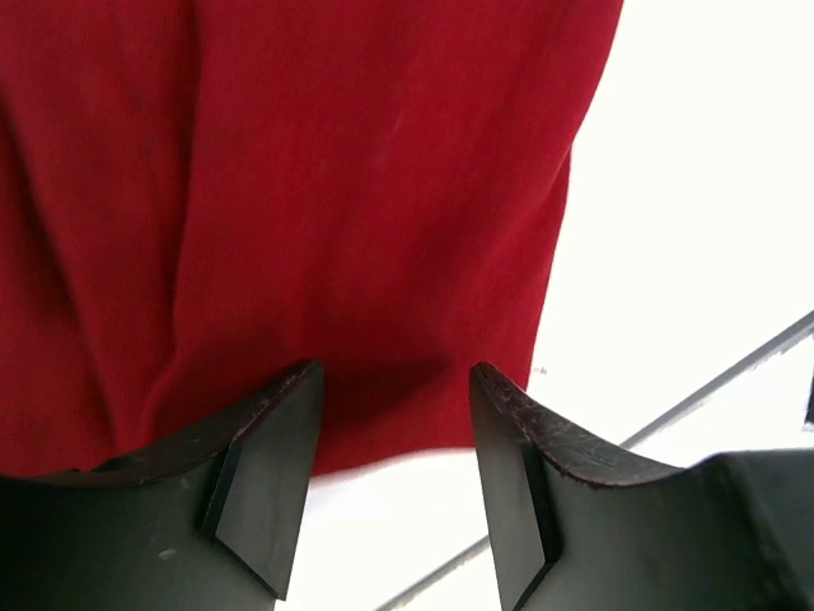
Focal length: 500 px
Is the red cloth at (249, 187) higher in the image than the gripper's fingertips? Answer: yes
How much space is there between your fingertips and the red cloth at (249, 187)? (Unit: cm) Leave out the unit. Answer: 6.4
